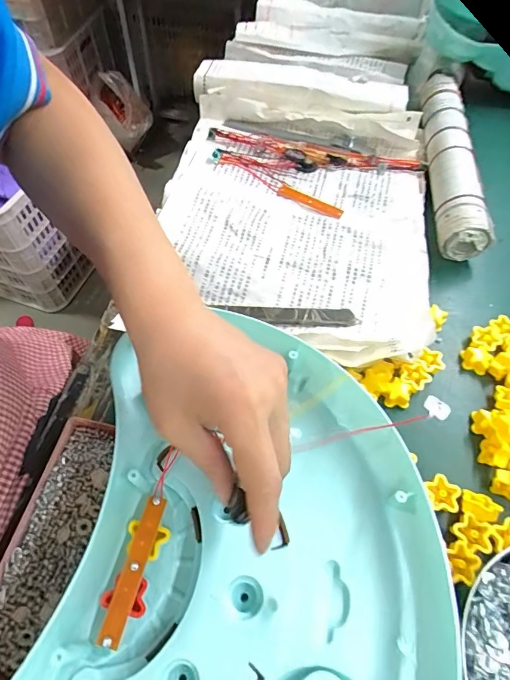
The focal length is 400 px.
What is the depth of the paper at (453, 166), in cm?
48.9
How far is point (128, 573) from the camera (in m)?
0.237
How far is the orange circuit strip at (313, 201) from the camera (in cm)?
45.5
